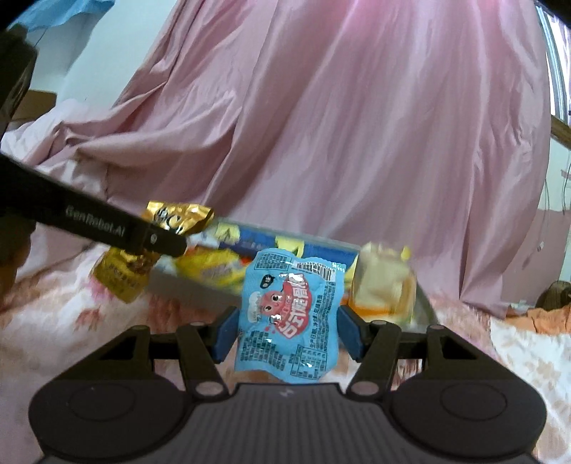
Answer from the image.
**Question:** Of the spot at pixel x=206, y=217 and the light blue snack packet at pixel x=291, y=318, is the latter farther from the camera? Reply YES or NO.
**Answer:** NO

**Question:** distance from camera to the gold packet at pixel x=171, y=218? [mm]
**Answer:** 197 millimetres

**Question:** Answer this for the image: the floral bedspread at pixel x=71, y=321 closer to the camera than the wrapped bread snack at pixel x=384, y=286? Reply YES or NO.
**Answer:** NO

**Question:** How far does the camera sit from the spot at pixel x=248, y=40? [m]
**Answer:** 0.476 metres

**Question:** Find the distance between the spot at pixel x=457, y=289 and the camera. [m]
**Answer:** 0.511 metres

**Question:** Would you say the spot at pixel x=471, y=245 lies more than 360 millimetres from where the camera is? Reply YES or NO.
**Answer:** YES

